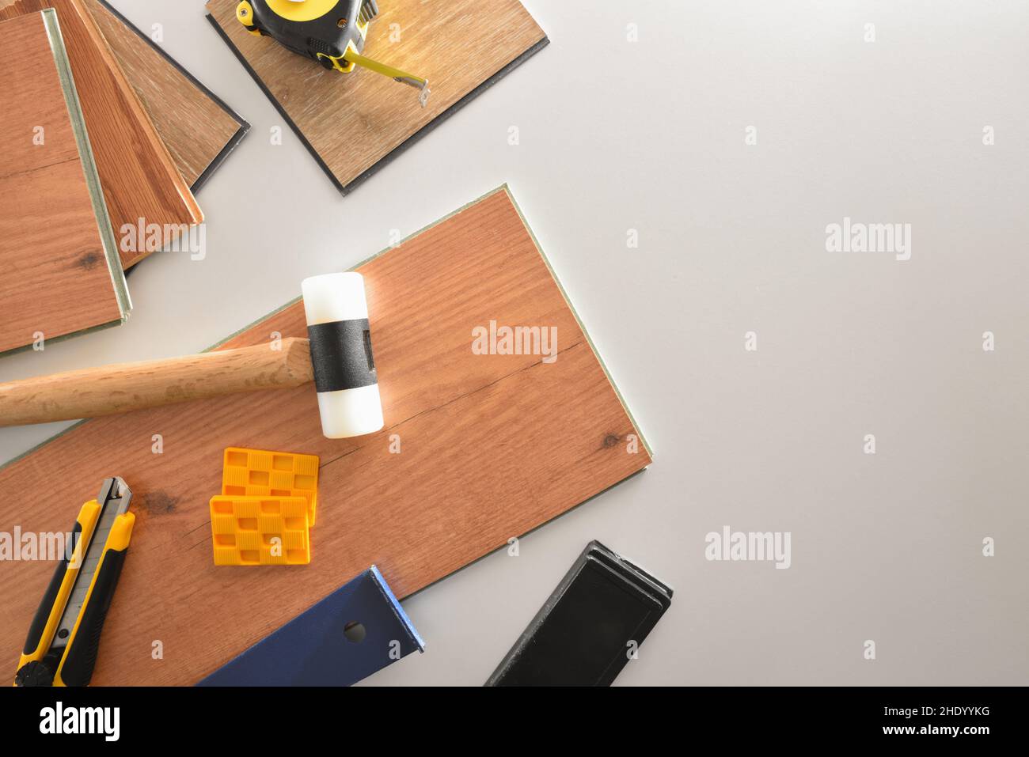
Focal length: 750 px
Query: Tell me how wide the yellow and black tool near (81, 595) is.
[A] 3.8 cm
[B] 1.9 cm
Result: A
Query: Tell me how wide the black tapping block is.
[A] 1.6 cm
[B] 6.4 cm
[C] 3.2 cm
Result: B
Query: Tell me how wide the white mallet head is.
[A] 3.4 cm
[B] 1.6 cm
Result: A
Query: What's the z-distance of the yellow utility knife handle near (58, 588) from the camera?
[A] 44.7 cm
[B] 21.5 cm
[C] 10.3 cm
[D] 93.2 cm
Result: A
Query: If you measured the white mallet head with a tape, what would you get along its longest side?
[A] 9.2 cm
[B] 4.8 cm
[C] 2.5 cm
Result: A
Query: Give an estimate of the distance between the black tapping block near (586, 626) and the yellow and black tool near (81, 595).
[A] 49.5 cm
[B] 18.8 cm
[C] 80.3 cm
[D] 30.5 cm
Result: D
